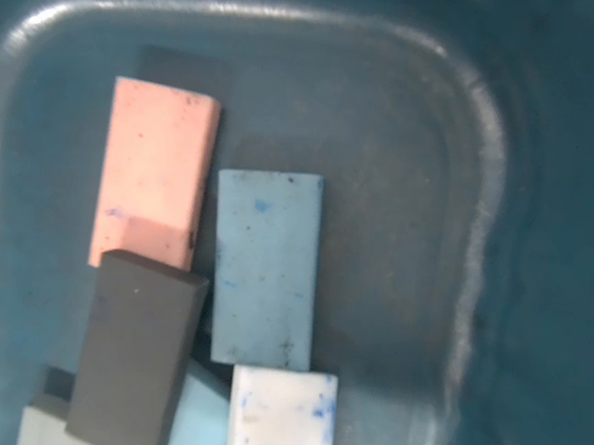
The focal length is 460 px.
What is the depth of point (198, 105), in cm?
10.8
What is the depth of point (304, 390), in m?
0.11
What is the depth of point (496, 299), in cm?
10.3
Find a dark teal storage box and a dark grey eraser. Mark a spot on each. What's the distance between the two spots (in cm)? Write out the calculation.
Dark teal storage box: at (555, 56), depth ≈ 7.9 cm
Dark grey eraser: at (146, 294), depth ≈ 10.6 cm
Offset in the image plane ≈ 8.6 cm
Depth offset = 10.6 - 7.9 = 2.7 cm
Distance = sqrt(offset in the image plane^2 + depth offset^2) = sqrt(8.6^2 + 2.7^2) = 9.0 cm
